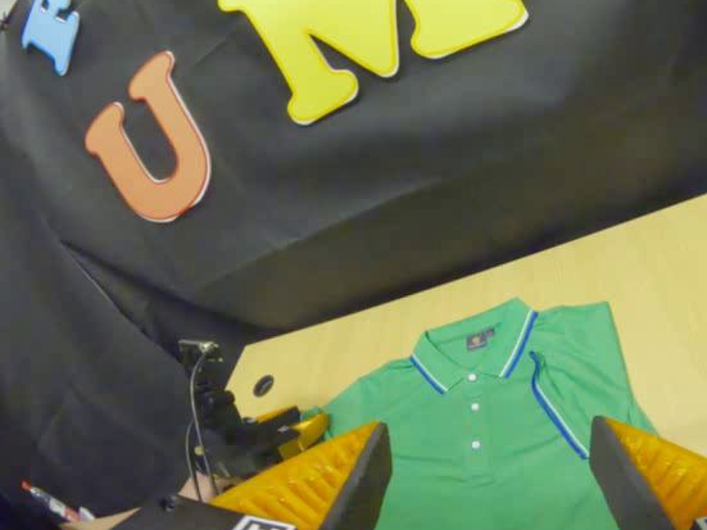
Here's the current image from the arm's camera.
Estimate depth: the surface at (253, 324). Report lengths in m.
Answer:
Looks like 0.861 m.
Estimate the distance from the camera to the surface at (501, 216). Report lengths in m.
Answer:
The camera is 0.568 m from the surface at (501, 216).
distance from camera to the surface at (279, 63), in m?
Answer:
Somewhere near 0.519 m.
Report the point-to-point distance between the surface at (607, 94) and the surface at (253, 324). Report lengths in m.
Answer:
About 0.798 m, straight-line.
